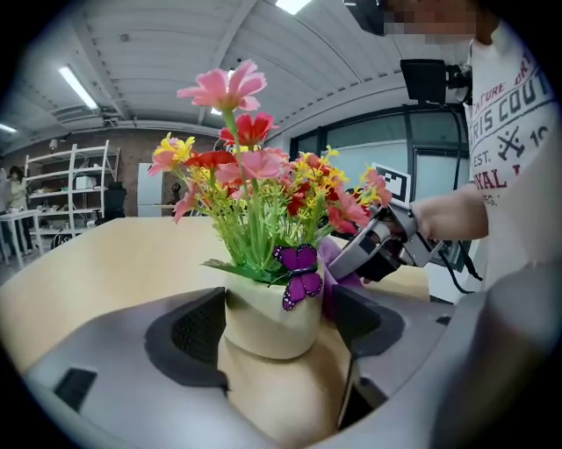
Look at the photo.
[INFO] the surface at (196, 148) depth estimate (feet): 9.5
[INFO] farther from camera (the surface at (393, 224) vs the surface at (309, 126)): surface at (309, 126)
[INFO] distance camera to the surface at (334, 160) (feet): 8.0
[INFO] the surface at (186, 174) z distance from camera (feet): 9.6
